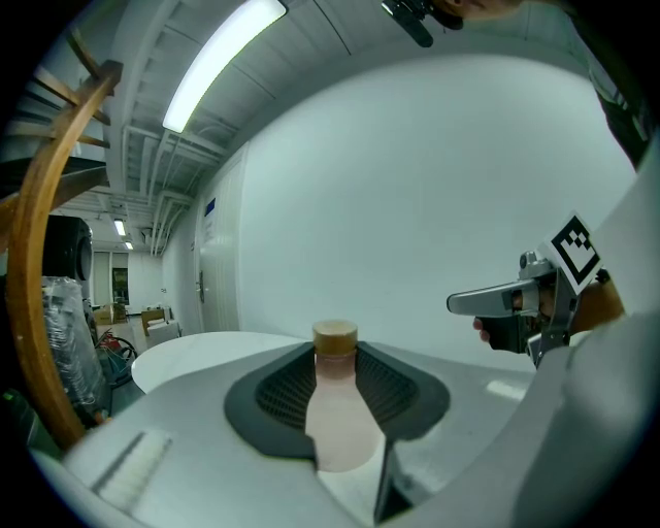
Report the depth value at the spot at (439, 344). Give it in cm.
Somewhere near 39.2 cm.
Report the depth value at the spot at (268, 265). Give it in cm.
Somewhere near 74.2 cm.
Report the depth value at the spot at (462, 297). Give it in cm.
Somewhere near 15.3 cm.
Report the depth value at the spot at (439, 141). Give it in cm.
Somewhere near 38.3 cm.
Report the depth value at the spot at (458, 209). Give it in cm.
Somewhere near 37.6 cm.
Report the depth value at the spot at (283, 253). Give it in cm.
Somewhere near 69.6 cm.
